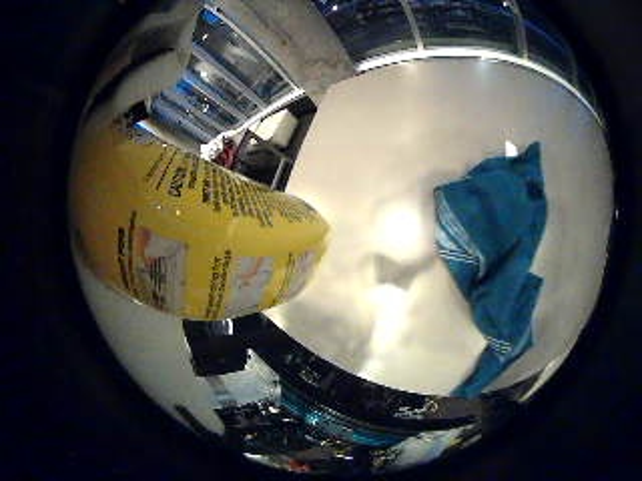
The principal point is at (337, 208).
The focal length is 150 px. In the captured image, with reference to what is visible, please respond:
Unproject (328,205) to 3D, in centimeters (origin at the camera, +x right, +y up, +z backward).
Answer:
(-3.3, -1.0, -37.9)

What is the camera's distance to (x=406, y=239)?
0.263 m

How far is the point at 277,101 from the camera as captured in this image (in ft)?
6.960

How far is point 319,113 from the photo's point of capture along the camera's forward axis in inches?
22.19

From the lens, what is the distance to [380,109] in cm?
41.0

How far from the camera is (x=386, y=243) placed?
0.278m

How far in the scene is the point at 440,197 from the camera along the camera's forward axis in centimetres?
21.1

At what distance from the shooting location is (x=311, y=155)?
0.483 meters

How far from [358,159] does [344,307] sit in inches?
13.68

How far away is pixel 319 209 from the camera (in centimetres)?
38.8

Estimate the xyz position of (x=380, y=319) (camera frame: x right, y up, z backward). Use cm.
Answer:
(7.1, -21.6, -22.7)

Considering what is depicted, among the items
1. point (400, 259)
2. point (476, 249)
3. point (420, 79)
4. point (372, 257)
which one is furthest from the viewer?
point (420, 79)

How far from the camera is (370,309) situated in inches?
9.55

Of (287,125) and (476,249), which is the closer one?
(476,249)

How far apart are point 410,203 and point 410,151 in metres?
0.126

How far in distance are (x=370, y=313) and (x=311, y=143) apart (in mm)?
517

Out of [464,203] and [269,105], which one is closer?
[464,203]

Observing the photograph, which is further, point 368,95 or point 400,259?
point 368,95

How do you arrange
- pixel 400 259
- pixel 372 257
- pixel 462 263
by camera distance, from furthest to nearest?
1. pixel 372 257
2. pixel 400 259
3. pixel 462 263

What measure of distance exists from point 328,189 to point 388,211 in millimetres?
172

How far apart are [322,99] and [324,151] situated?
1.289 metres

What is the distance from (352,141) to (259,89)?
3.081m

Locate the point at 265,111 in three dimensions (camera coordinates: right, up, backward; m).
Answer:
(-1.341, 1.604, -2.258)
